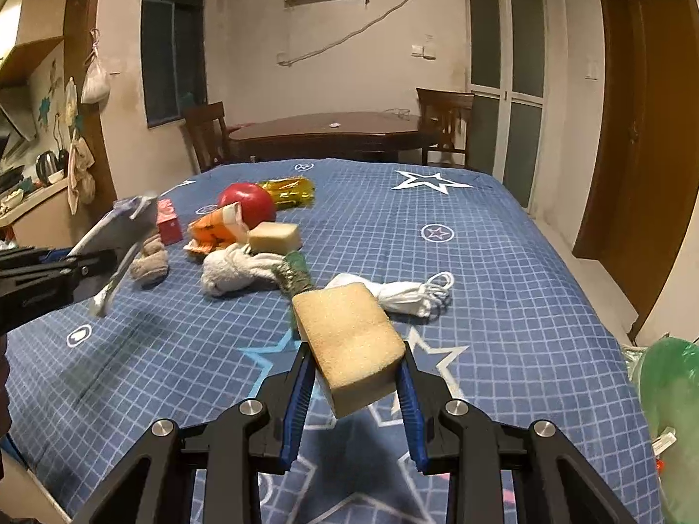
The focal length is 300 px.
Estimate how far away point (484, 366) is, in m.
0.18
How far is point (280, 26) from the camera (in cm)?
170.0
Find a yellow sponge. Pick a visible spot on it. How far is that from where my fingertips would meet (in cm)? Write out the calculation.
Where the fingertips would meet: at (356, 355), depth ≈ 12.9 cm
Yellow sponge: at (353, 340), depth ≈ 10.7 cm
Forward = object depth − fingertip depth = 10.7 − 12.9 = -2.2 cm
Right of the fingertips ≈ -0.1 cm
Down from the fingertips ≈ -1.2 cm
Total distance = √(forward² + right² + down²) = √((-2.2)² + (-0.1)² + (-1.2)²) = 2.5 cm
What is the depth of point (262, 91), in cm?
203.0
